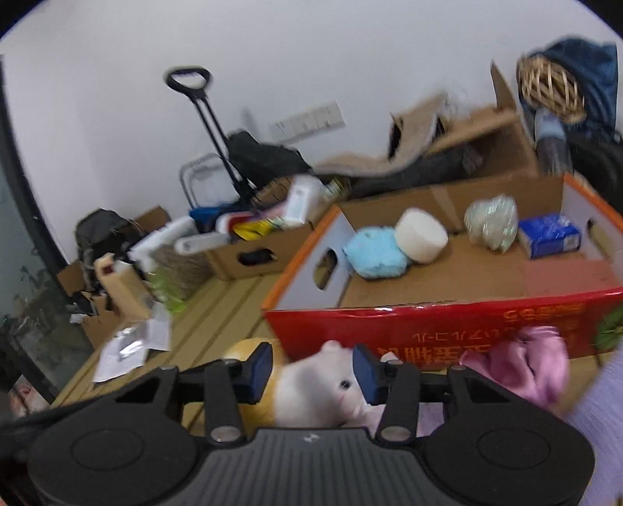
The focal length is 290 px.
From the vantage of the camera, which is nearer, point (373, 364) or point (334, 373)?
point (373, 364)

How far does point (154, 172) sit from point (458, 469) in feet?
4.849

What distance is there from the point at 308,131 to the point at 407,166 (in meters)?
0.596

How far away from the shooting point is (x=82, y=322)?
1.137m

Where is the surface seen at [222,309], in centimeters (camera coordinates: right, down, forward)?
(-13.3, 4.2, 41.5)

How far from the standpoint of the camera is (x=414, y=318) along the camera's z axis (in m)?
0.177

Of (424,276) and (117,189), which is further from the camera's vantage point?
(117,189)

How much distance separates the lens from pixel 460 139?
0.372 metres

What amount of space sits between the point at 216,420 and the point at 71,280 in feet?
5.904

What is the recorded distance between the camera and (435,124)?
447mm

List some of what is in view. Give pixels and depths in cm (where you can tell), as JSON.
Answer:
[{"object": "blue packet", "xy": [548, 235], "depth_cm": 23.2}, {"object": "white round sponge", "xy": [421, 233], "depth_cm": 30.2}, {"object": "red box", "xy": [448, 322], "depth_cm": 16.9}, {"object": "pink cloth", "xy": [521, 362], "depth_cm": 12.2}, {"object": "light blue soft toy", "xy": [373, 257], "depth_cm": 32.0}, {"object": "purple cloth", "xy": [599, 420]}]

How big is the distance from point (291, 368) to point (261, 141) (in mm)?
949

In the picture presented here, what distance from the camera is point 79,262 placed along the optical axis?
1.252 meters

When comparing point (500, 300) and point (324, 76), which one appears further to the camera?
point (324, 76)

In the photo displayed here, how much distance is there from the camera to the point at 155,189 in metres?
1.221

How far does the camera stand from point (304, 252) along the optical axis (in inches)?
11.76

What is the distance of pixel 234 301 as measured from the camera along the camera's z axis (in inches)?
16.61

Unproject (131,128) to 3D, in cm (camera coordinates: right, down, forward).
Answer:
(-87.4, -73.8, 105.1)
